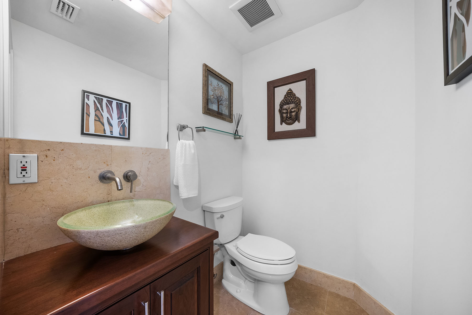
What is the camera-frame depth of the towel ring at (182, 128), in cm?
119.0
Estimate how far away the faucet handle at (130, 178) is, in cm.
90.7
